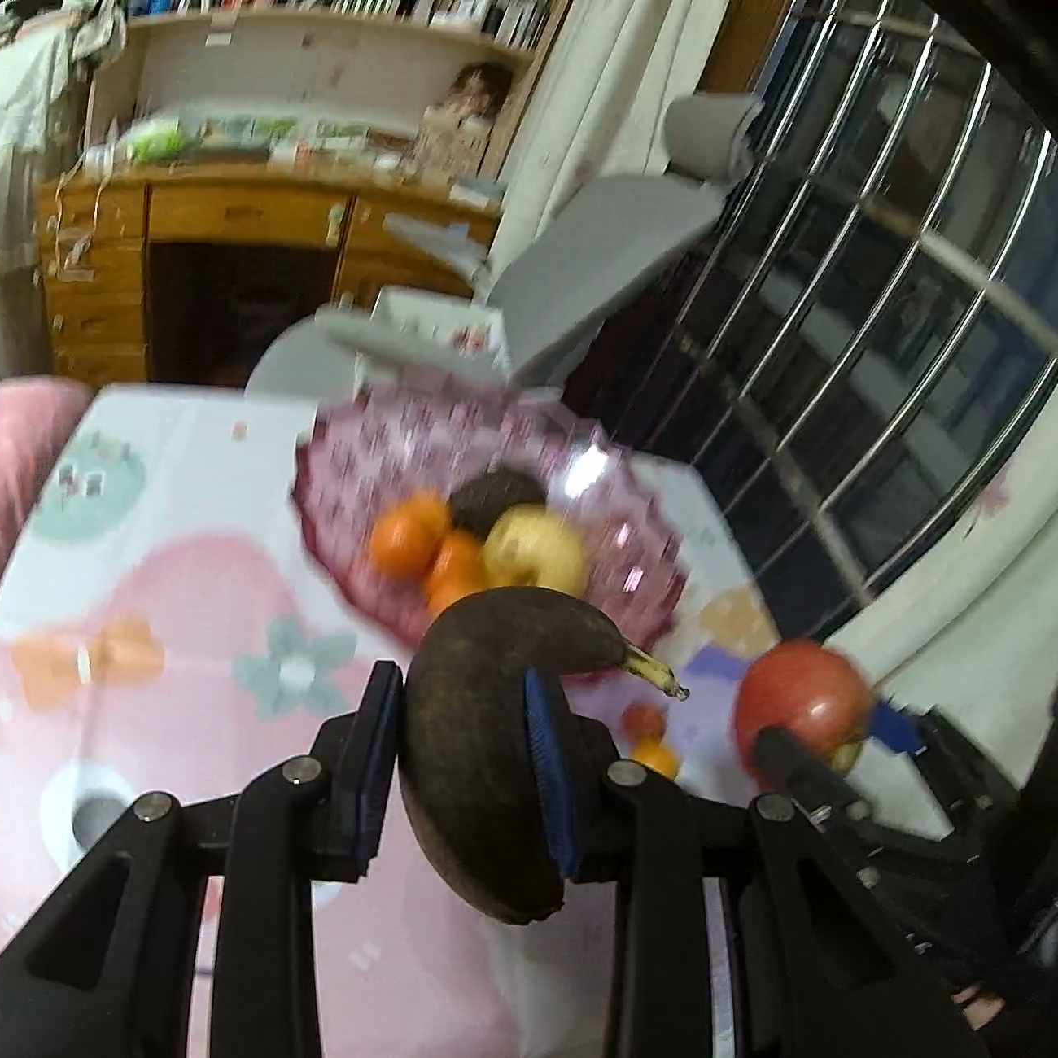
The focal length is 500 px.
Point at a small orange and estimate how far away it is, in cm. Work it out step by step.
Position in the image: (402, 545)
Opposite edges: (372, 529), (431, 562)
Size in pixels = √((431 - 372)² + (562 - 529)²) = 68 px
Physical size ≈ 4.1 cm
Distance from the camera = focal length × physical size / size in pixels = 500 × 4.1 / 68 = 30.1 cm
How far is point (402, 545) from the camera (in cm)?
29.6
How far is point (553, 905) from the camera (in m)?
0.087
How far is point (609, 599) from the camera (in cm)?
34.5
